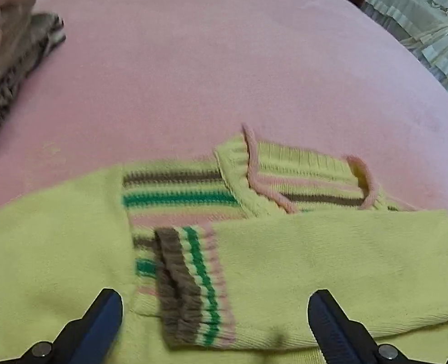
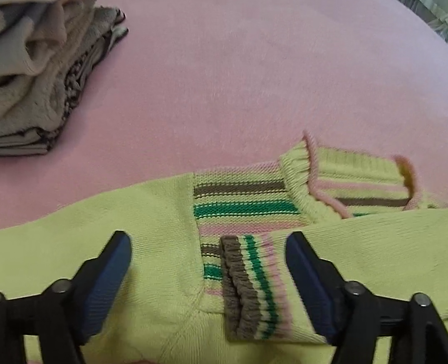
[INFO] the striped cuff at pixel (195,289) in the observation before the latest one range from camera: 13.8 cm
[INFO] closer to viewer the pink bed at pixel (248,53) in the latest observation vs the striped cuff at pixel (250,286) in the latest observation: The striped cuff
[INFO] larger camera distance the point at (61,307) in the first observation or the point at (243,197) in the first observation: The point at (243,197) in the first observation
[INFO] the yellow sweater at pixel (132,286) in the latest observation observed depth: 13.4 cm
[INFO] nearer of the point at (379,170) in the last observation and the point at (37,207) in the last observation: The point at (37,207) in the last observation
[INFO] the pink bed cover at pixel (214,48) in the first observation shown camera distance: 33.7 cm
